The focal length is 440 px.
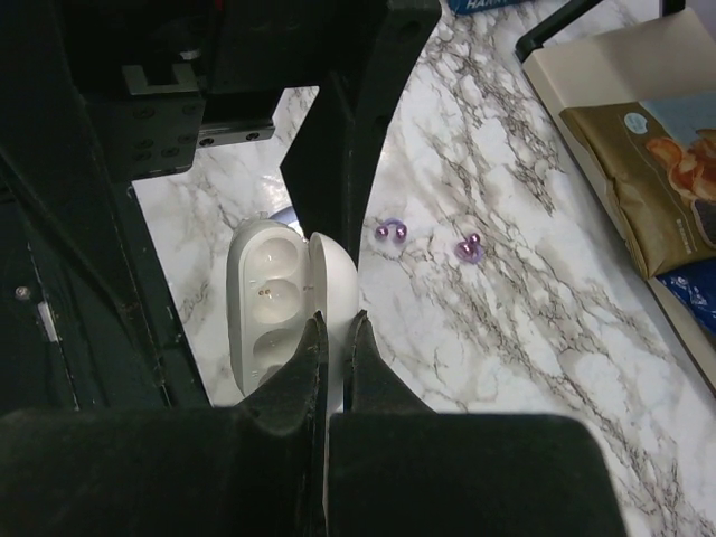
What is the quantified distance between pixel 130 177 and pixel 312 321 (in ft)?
0.310

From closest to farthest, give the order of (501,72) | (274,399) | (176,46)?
(274,399), (176,46), (501,72)

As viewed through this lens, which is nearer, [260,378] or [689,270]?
[260,378]

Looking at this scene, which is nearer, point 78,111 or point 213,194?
point 78,111

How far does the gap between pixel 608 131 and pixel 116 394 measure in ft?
1.714

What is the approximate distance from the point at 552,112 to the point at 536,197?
4.04 inches

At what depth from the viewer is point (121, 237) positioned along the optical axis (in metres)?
0.120

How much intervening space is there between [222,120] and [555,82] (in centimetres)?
42.5

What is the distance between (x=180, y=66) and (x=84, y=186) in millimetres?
55

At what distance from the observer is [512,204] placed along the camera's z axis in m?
0.456

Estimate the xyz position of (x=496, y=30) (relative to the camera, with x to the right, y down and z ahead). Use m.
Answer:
(0.161, -0.286, 0.519)

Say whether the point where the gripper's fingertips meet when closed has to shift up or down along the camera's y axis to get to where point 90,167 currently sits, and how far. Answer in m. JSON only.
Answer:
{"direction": "up", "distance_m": 0.045}

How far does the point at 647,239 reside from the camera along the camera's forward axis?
40.2 cm

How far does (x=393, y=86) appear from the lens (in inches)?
5.60

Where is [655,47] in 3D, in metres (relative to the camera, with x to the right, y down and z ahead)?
(0.345, -0.262, 0.510)

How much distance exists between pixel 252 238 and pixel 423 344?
0.289m

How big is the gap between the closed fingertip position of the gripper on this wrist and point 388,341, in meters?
0.254

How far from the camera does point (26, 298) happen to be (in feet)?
1.188

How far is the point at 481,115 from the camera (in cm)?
48.1

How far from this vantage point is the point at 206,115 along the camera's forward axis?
0.173m

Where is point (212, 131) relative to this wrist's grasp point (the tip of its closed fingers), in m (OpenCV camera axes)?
(-0.054, -0.076, 0.027)

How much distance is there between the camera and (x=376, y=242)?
16.63 inches

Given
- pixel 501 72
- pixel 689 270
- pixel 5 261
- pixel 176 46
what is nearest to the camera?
pixel 176 46

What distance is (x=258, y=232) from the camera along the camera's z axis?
139 mm

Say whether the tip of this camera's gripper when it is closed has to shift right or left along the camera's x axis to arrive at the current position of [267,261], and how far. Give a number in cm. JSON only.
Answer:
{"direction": "left", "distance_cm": 2.4}

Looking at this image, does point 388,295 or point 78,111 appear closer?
point 78,111

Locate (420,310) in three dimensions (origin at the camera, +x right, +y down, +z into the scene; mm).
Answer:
(55, 37, 410)
